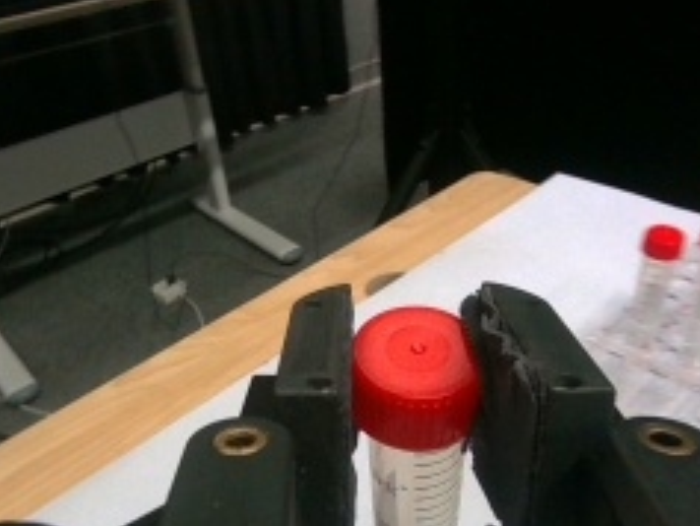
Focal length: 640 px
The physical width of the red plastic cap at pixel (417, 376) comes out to 1.6 centimeters.
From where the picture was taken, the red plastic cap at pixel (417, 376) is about 8.3 centimeters away.
